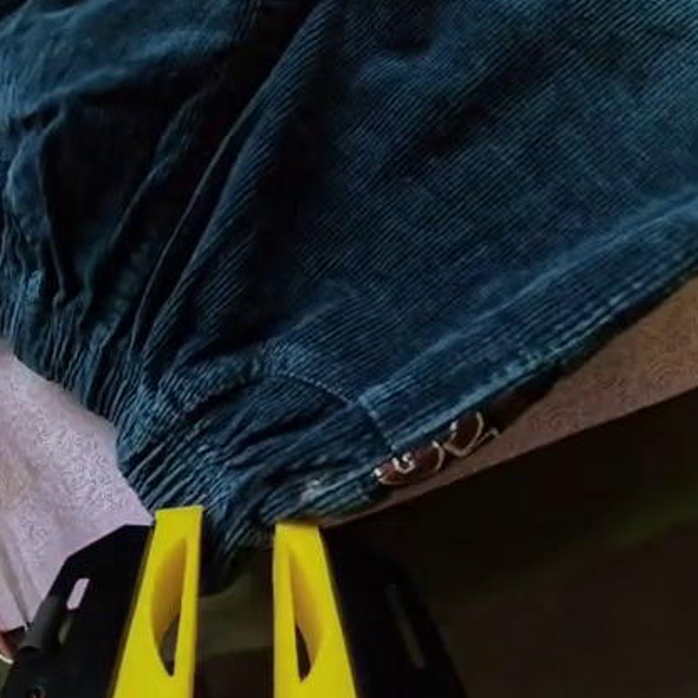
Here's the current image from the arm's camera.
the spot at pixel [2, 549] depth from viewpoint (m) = 0.232
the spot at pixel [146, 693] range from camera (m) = 0.056
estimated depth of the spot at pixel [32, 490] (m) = 0.211
